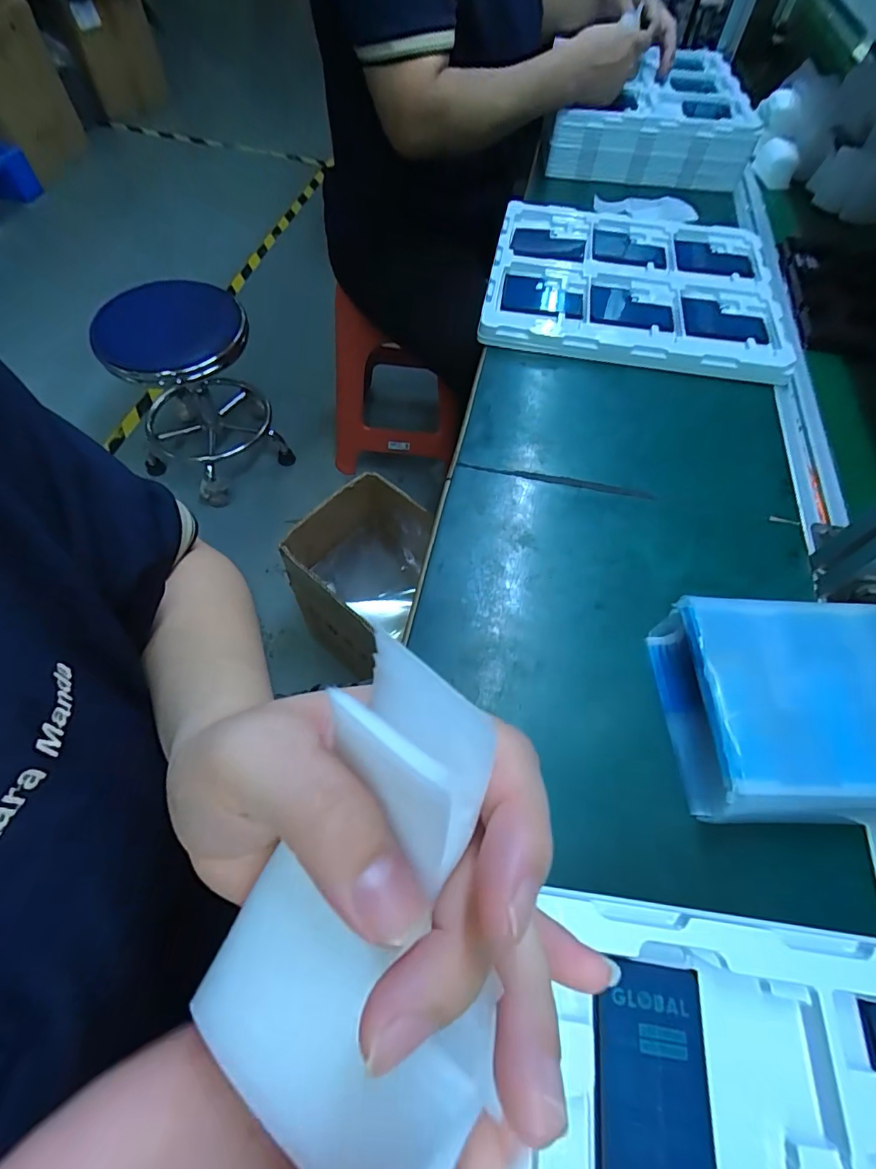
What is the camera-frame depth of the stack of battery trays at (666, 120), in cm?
74.6
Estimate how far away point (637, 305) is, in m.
0.547
